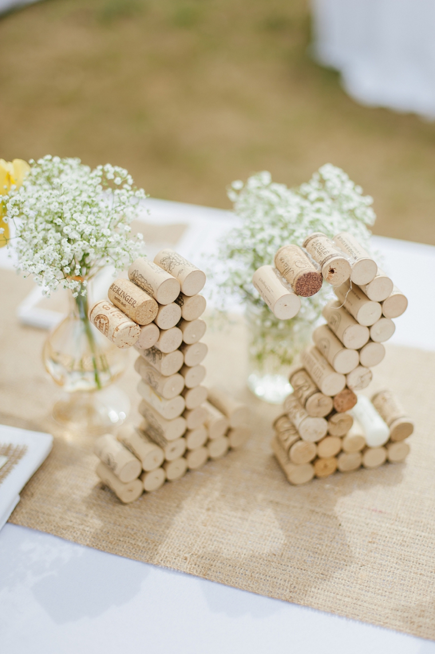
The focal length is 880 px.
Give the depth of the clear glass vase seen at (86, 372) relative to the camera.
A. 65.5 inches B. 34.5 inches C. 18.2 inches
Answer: B
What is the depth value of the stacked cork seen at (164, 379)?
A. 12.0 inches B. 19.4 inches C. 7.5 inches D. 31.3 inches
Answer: D
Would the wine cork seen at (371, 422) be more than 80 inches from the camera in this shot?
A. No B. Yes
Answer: A
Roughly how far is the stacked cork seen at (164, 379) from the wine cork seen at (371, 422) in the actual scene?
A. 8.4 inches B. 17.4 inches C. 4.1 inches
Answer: A
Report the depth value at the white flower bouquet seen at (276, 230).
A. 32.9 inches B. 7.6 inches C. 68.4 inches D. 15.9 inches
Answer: A
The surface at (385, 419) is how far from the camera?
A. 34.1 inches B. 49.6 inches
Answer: A
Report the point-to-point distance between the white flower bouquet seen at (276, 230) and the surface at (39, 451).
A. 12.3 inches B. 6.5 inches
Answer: A
